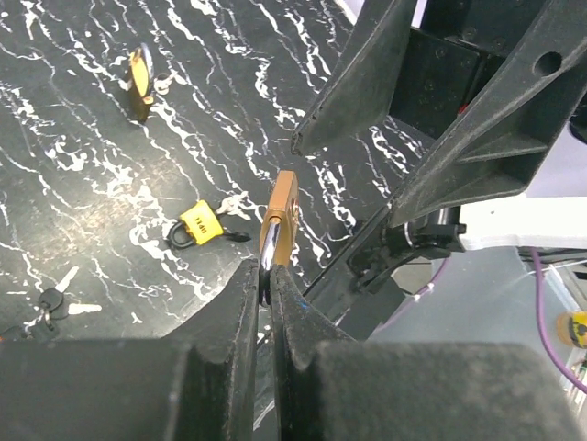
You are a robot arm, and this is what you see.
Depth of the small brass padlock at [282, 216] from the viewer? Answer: 15.2 centimetres
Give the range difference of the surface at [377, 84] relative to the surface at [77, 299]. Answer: -21.4 centimetres
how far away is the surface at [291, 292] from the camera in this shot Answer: 10.7 centimetres
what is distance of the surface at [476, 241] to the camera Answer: 51.2 centimetres
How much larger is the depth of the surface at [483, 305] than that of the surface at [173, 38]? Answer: 19.4 centimetres
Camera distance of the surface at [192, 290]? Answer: 49.1 centimetres
